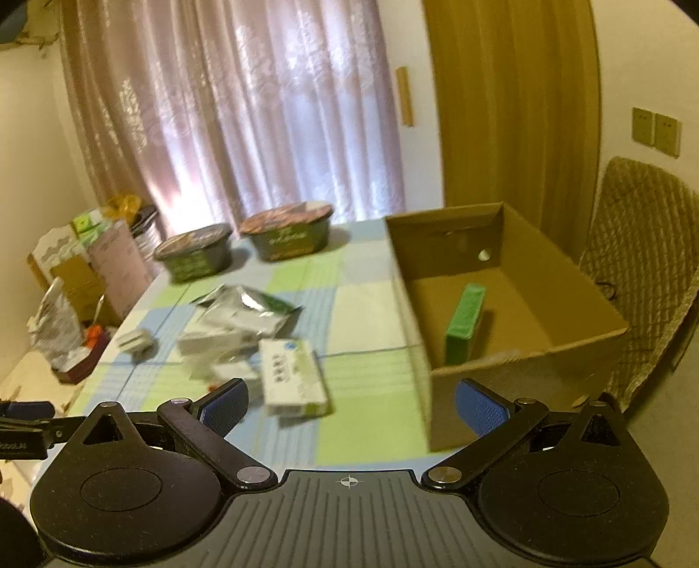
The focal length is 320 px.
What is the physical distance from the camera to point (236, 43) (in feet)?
3.660

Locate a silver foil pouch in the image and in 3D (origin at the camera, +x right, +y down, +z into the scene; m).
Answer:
(249, 306), at (-0.156, 0.006, 0.505)

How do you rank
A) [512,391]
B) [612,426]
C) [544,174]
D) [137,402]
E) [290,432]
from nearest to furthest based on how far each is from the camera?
[612,426], [512,391], [290,432], [137,402], [544,174]

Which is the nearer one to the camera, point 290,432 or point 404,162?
point 290,432

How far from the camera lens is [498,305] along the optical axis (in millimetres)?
481

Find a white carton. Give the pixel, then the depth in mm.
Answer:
[293,376], 392 mm

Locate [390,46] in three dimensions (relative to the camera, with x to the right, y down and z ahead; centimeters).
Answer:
(16.9, -102.4, 100.6)

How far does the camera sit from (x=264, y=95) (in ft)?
4.282

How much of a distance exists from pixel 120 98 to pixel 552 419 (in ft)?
6.813

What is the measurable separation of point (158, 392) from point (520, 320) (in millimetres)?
573

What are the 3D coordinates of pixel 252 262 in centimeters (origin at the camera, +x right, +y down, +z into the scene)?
(-22.2, -9.3, 73.3)

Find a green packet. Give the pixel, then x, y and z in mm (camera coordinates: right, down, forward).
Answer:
(465, 321), at (145, 24, 386)

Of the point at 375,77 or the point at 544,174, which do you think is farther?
the point at 375,77

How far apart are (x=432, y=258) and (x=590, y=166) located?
2.131 feet

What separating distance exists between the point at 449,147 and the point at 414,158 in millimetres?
396

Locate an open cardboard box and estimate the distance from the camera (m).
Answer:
[516,363], 0.236 m

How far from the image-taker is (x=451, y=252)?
538 mm

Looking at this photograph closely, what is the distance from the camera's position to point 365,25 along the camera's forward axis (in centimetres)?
108.1

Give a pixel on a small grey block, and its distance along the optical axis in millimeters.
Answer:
(136,339), 489 millimeters

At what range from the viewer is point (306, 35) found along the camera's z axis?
1127 millimetres

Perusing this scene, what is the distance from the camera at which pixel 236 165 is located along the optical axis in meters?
1.490

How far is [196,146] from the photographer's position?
1.383 metres
